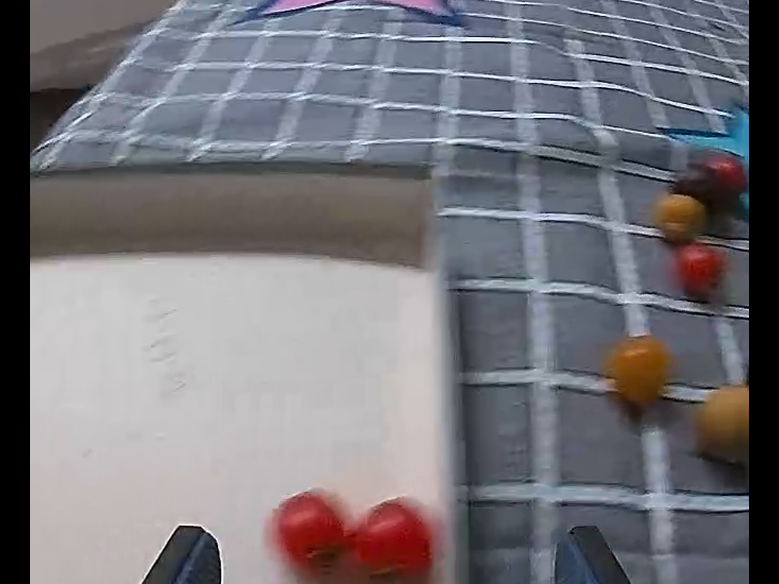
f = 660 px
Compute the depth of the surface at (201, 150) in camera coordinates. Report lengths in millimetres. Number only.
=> 305
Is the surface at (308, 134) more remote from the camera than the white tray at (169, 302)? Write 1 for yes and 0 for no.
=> 1
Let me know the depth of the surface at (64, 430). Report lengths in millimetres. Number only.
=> 194
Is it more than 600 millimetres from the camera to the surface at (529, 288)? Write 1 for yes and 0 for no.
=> 0
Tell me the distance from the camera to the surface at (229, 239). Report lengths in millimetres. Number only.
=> 255
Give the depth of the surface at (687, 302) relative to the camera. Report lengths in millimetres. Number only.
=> 245
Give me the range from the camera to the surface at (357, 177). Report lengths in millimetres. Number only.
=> 243
